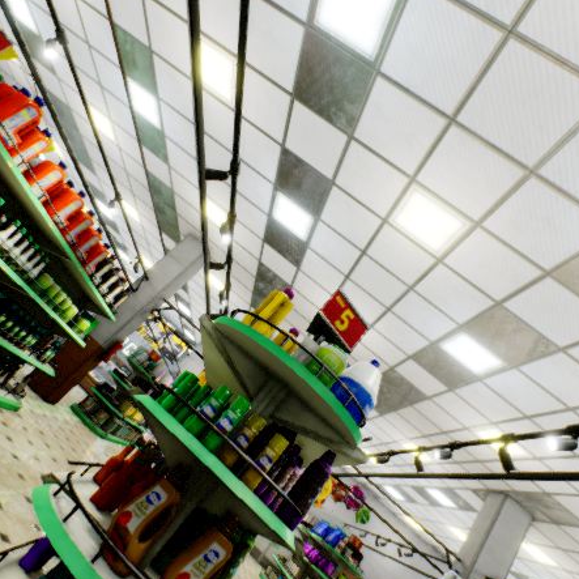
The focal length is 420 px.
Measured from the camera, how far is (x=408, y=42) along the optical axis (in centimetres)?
381

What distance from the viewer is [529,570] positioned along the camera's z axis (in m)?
11.9

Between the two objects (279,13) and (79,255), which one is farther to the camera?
(79,255)

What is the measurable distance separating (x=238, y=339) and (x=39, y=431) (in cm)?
561

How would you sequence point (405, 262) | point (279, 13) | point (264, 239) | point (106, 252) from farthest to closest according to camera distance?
point (264, 239)
point (405, 262)
point (106, 252)
point (279, 13)

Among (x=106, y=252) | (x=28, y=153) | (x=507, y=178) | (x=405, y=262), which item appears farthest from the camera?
(x=405, y=262)

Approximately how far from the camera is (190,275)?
10.6 meters

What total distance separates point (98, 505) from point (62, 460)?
4455 mm

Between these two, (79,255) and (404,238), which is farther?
(404,238)

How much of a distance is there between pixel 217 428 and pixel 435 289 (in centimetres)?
471

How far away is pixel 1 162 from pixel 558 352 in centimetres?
633

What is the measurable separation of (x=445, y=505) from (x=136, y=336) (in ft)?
61.3

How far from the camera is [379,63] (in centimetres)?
412

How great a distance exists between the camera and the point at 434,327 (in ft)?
21.9

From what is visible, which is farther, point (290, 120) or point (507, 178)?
point (290, 120)

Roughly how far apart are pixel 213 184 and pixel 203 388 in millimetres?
6054

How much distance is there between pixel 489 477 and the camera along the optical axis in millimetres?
4008

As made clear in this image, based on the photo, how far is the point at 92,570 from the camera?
162cm

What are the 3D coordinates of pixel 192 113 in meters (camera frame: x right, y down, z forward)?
(-1.61, -2.92, 6.77)

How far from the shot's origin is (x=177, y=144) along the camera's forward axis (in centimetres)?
784

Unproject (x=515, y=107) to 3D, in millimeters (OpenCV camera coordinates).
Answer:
(1919, -1555, 3642)

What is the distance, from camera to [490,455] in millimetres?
8531

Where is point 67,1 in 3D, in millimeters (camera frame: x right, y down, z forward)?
(-3778, -4884, 6822)
